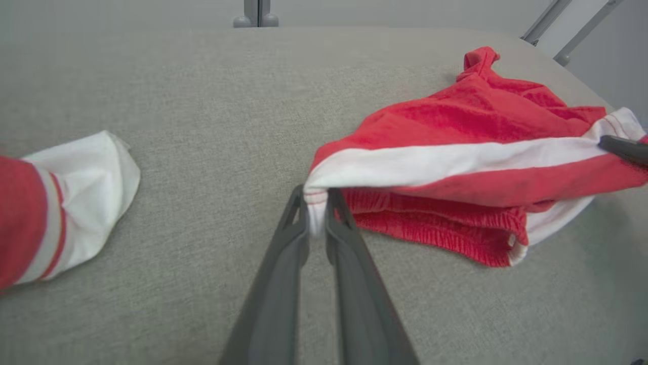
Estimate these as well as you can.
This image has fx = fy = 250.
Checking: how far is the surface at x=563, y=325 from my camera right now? 18.0 cm
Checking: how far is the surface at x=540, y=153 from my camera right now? 16.6 cm
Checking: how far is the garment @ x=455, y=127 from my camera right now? 22.2 cm
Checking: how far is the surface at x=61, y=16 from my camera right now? 42.6 cm
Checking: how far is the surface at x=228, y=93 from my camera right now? 22.9 cm
